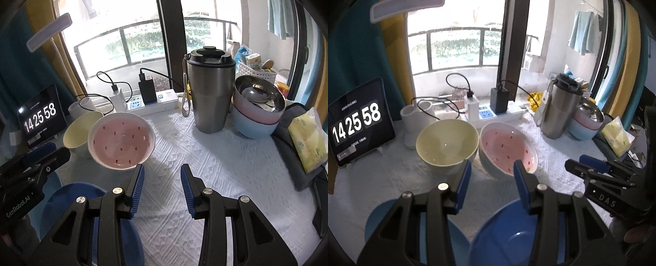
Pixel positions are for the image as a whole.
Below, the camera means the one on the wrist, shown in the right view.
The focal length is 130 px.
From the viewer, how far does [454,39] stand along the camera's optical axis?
131.7 centimetres

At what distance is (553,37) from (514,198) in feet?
7.962

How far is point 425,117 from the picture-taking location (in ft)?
0.898

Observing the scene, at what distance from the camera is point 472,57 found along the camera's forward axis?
1.602m

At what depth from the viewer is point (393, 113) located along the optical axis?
0.934 feet

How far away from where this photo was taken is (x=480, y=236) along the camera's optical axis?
3.84 inches

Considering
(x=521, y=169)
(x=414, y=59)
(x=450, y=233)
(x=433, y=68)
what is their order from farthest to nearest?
(x=433, y=68) → (x=414, y=59) → (x=450, y=233) → (x=521, y=169)

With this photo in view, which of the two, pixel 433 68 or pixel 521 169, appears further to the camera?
pixel 433 68

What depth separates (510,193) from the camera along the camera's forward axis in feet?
0.698

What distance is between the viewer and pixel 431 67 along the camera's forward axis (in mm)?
1467

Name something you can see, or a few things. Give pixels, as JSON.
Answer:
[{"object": "blue bowl", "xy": [508, 235]}]

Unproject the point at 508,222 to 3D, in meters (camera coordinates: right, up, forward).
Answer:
(0.022, -0.115, 0.129)

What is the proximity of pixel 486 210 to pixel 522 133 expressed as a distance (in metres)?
0.169

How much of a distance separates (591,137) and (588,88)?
80.4 cm

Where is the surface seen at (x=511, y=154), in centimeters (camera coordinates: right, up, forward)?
(4.3, -4.9, 26.7)

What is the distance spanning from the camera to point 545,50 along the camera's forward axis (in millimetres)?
1665

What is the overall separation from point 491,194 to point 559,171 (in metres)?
0.164

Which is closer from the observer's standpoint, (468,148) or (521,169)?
(521,169)
